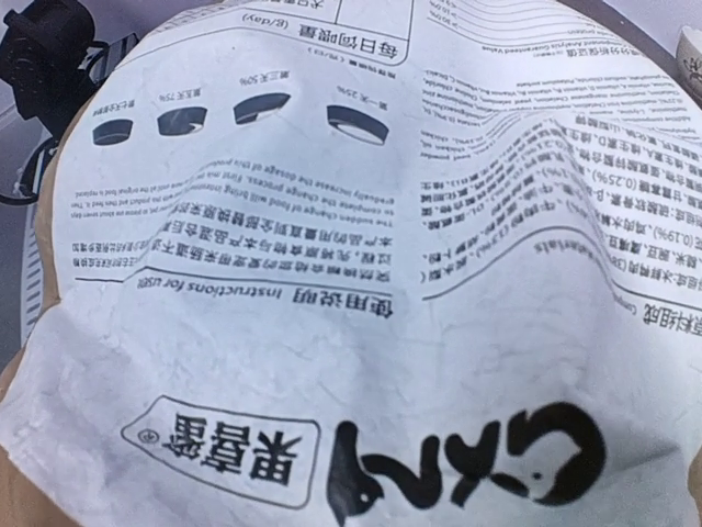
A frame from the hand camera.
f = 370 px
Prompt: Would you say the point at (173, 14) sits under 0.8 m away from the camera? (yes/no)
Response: yes

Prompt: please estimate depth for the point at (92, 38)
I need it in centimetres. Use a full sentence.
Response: The z-distance from the camera to the point at (92, 38) is 23 cm.

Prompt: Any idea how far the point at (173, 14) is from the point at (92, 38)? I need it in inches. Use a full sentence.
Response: The point at (173, 14) and the point at (92, 38) sit about 9 in from each other.

